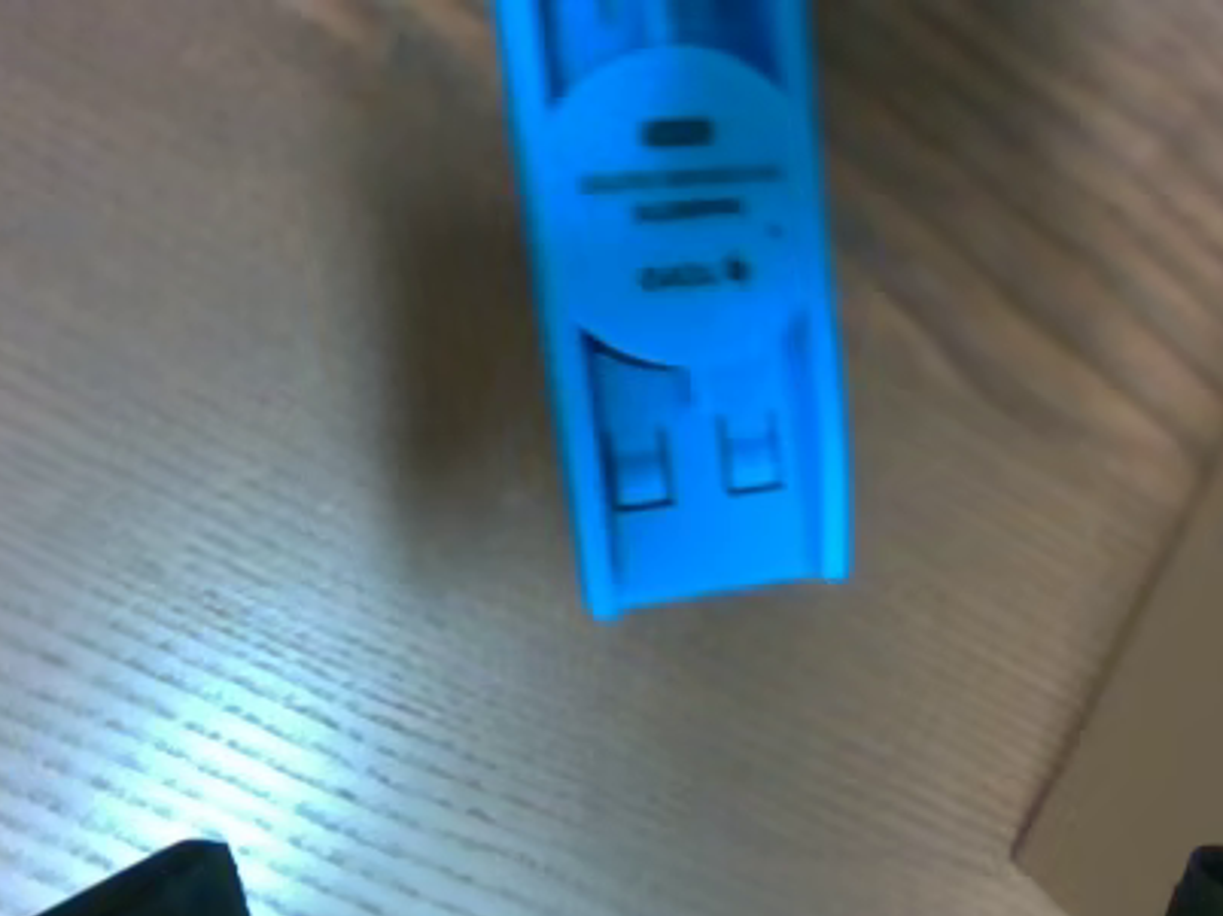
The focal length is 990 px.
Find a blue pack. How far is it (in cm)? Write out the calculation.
Pixel: (661, 86)
Edges: (539, 311), (828, 269)
Size in the image = √((828 − 539)² + (311 − 269)²) = 292 px
Real size ≈ 5.2 cm
Distance = focal length × real size / size in the image = 990 × 5.2 / 292 = 17.6 cm
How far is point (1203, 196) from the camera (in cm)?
21.9
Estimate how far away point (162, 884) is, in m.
0.08
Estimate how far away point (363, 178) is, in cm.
18.2
